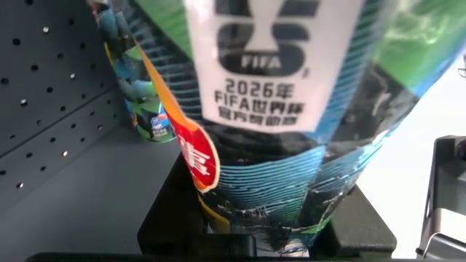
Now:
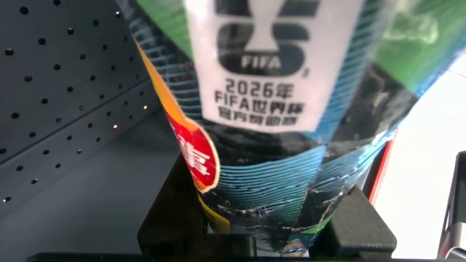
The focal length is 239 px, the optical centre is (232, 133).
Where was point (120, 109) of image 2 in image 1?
[103, 108]
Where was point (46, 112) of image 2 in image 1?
[25, 114]
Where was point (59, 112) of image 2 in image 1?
[39, 114]
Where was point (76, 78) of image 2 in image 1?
[55, 78]
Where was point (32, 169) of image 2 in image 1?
[16, 173]
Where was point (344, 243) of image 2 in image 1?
on the gripper
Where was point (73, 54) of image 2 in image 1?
[51, 54]
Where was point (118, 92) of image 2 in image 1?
[100, 92]
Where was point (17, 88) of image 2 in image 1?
out of view
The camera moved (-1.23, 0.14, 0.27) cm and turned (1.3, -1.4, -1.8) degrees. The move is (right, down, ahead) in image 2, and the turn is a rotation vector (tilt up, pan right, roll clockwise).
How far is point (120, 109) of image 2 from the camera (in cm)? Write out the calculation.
Match in image 1: (103, 108)
Lens distortion: small
With the camera's turn undone = (103, 108) rotated by (-1.3, 1.4, 1.8) degrees = (111, 110)
Shift in x = 111 - 120 = -9 px, too small to triangulate
Depth by eye: about 29.9 cm
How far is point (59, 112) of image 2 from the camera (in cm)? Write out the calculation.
Match in image 1: (39, 114)
Lens distortion: small
With the camera's turn undone = (39, 114) rotated by (-1.3, 1.4, 1.8) degrees = (49, 114)
Shift in x = 49 - 59 = -10 px
Pixels from centre = 49 - 232 = -183 px
Depth = (focal length * move right - pixels from centre * move ahead) / shift = (239 * (-1.23) - (-183) * 0.27) / (-10) = (-293.97 - (-49.41)) / (-10) = -244.56 / (-10) = 24.5 cm
